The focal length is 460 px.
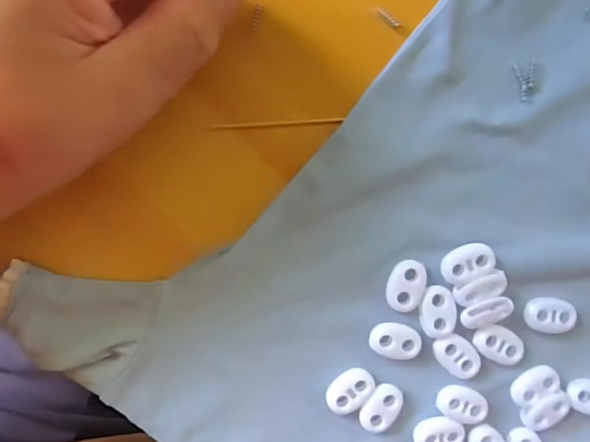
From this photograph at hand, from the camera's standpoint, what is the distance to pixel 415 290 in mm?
193

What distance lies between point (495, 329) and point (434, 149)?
82mm

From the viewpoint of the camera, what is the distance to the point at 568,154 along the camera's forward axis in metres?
0.204

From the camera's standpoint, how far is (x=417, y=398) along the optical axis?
20.1 centimetres

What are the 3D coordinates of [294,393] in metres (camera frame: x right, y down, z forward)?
(0.000, 0.075, 0.197)

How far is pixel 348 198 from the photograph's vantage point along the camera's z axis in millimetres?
191

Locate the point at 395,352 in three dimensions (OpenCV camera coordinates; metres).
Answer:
(0.043, 0.056, 0.195)

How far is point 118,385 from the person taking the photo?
187 mm

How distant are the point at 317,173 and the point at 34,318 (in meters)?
0.128

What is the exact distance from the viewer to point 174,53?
5.44 inches

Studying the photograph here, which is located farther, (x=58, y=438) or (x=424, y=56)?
(x=58, y=438)

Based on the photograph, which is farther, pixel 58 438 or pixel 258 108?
pixel 58 438

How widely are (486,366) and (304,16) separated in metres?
0.167

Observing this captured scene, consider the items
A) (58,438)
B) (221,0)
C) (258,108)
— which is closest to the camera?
(221,0)

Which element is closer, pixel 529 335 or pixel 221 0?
pixel 221 0

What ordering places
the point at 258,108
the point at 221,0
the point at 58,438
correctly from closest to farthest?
the point at 221,0 < the point at 258,108 < the point at 58,438

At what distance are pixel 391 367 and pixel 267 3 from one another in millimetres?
161

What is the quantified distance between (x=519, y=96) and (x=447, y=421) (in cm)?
14.2

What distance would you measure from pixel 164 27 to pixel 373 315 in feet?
0.444

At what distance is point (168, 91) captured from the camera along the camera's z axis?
0.143m

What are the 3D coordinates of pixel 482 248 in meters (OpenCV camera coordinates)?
(0.077, 0.012, 0.192)

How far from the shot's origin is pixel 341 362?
0.648 ft

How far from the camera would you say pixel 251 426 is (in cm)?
19.7
